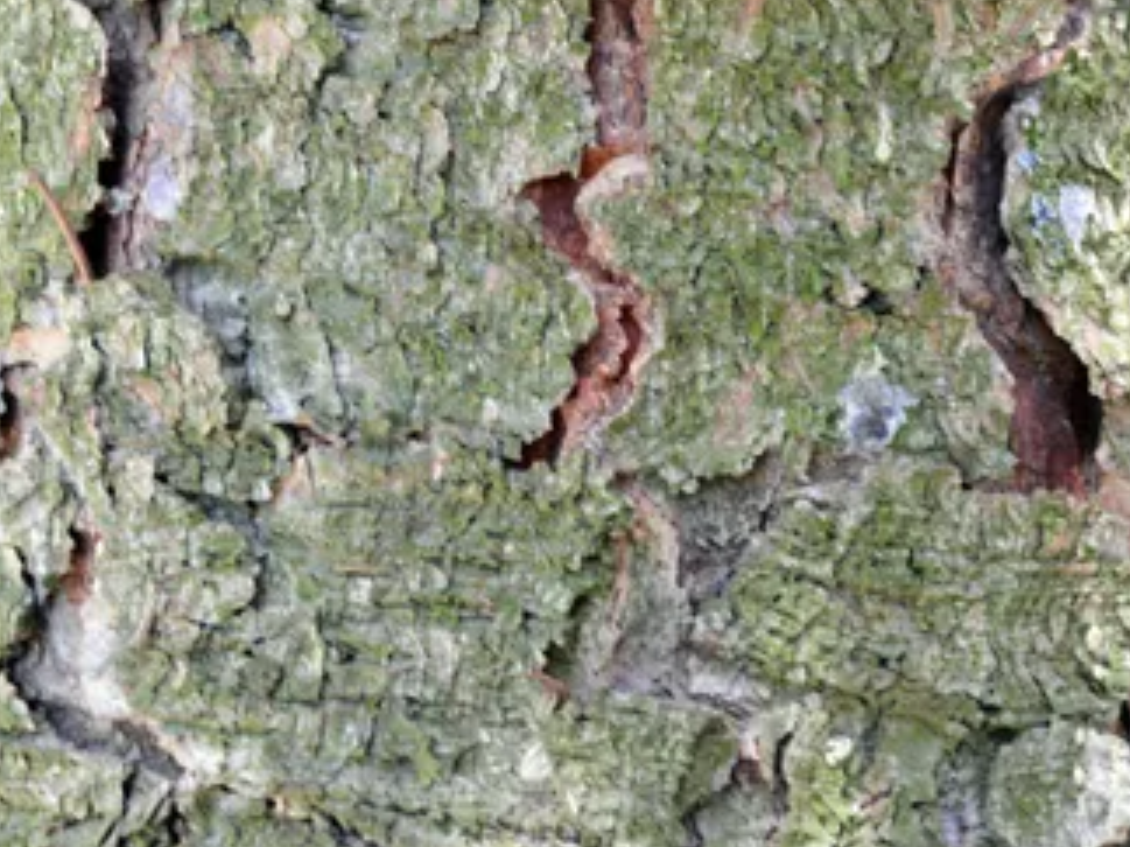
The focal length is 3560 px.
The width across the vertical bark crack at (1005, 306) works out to 0.007 m.
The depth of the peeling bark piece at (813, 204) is 0.394 m.
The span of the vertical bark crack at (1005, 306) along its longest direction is 0.045 m.
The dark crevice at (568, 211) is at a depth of 0.395 m.
